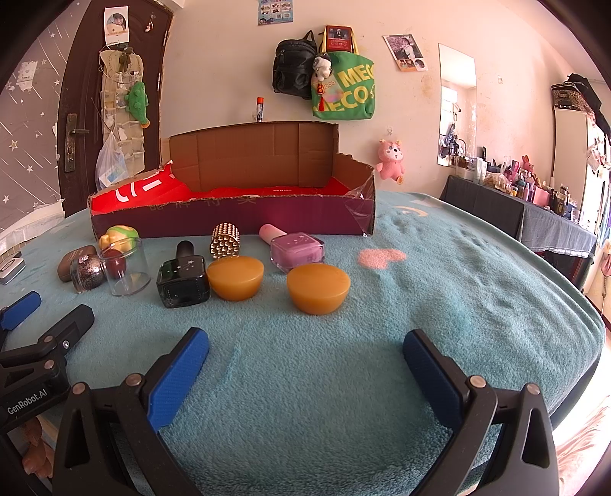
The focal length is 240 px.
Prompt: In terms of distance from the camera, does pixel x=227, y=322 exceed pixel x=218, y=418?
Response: Yes.

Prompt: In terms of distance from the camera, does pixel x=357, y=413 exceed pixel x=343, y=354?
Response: No.

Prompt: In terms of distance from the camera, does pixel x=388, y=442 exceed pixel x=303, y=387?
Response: No.

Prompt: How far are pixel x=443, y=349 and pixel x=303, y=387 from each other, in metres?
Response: It's about 0.075 metres.

